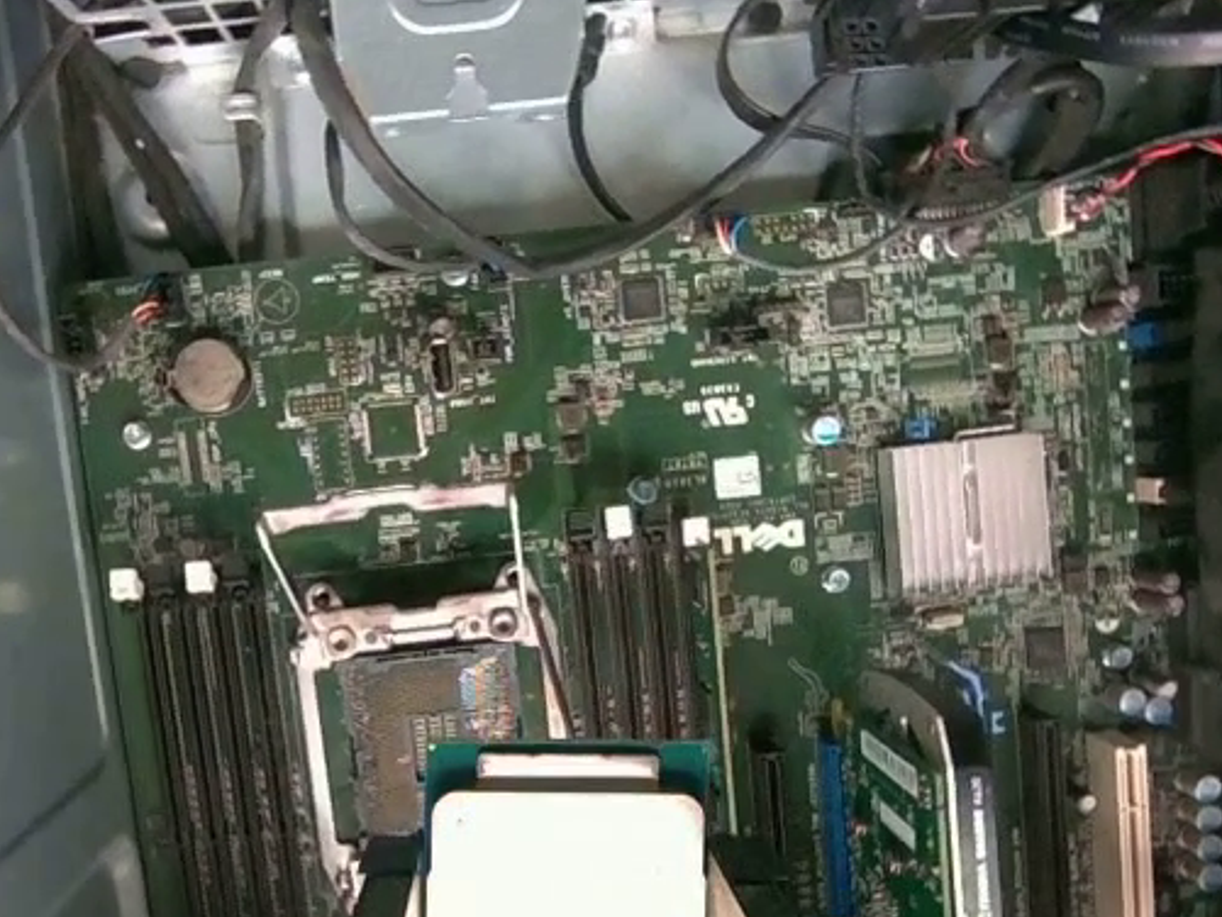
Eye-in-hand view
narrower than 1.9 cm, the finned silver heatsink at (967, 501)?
no
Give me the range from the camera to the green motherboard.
28.1 cm
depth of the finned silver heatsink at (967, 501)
27.5 cm
